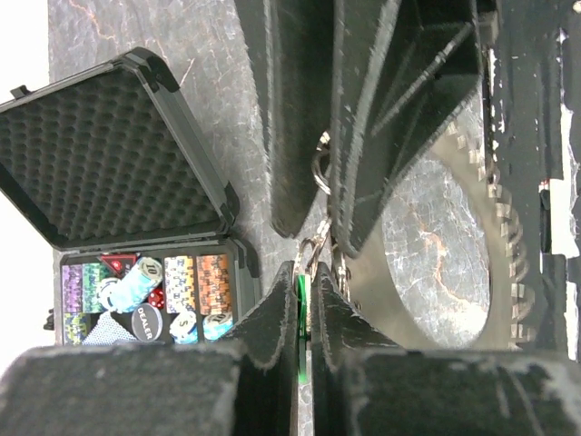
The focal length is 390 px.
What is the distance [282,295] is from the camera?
10.4 cm

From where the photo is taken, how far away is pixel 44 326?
0.72 metres

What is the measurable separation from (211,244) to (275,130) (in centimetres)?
36.8

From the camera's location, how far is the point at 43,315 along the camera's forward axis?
724mm

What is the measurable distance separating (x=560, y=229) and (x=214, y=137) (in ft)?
1.37

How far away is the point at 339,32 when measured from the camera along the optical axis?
0.330 feet

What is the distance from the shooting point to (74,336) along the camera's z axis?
1.886ft

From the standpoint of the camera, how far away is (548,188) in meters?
0.36

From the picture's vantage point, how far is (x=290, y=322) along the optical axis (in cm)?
8.8

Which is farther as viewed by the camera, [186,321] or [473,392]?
[186,321]

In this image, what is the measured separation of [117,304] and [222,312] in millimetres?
154

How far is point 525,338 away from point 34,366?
0.42 metres

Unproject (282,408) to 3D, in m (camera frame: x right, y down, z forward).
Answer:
(-0.001, 0.027, 0.055)

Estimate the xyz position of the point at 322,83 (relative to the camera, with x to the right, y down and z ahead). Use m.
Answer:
(0.011, -0.047, 0.137)

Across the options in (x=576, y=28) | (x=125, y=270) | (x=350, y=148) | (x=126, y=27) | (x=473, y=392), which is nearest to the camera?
(x=473, y=392)

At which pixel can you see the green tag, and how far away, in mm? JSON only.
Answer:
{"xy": [301, 313], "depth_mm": 96}

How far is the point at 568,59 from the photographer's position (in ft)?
1.13

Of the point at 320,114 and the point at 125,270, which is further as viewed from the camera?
the point at 125,270
